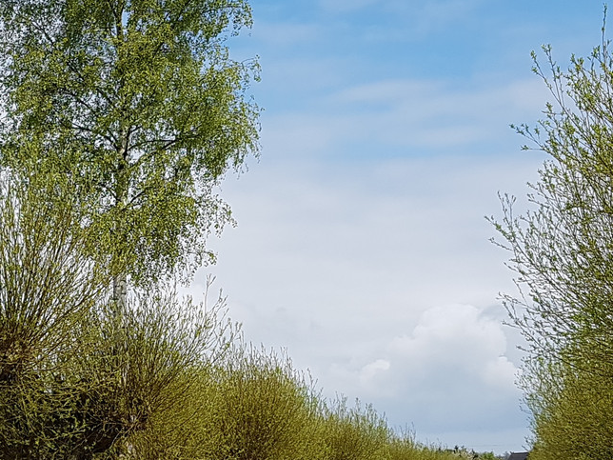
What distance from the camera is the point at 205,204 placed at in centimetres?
2371

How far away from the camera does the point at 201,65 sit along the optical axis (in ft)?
77.2

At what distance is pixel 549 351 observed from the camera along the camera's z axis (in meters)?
14.5

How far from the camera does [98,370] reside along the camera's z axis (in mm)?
20908

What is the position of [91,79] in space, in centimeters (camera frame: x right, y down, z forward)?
(-432, -301, 2276)

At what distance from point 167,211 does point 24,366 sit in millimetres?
6037

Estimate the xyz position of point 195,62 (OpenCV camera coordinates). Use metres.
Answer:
(-2.29, -3.40, 23.42)

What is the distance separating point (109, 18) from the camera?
2318 centimetres

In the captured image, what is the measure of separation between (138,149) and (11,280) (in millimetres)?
6543

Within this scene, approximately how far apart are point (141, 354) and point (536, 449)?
106ft

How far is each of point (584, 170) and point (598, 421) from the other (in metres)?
11.9

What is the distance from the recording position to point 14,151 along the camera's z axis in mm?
21934

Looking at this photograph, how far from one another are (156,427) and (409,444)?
46.2m

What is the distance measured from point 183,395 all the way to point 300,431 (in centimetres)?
1313

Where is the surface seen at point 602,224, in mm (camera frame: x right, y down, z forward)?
(3057, -45, 12390)

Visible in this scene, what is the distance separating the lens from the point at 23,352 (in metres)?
17.2

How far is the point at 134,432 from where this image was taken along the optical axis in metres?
21.9

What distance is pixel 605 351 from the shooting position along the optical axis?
11.6 metres
